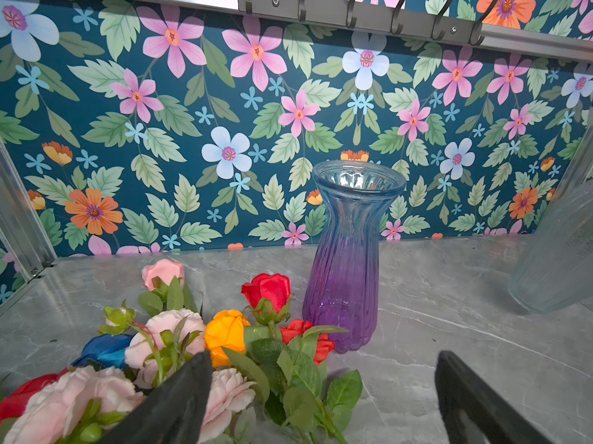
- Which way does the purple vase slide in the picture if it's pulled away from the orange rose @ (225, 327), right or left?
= right
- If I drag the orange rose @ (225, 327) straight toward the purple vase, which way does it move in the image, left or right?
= right
